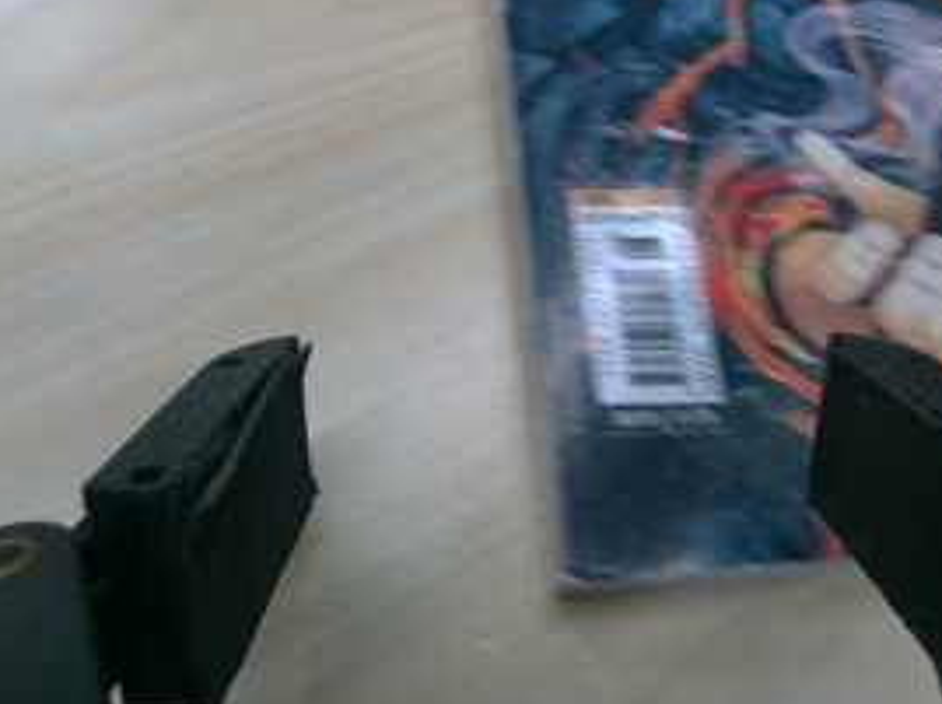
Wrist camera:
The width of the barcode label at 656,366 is 2.2 cm.
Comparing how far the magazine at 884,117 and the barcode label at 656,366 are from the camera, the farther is the magazine.
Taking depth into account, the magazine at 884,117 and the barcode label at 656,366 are 7.4 cm apart.
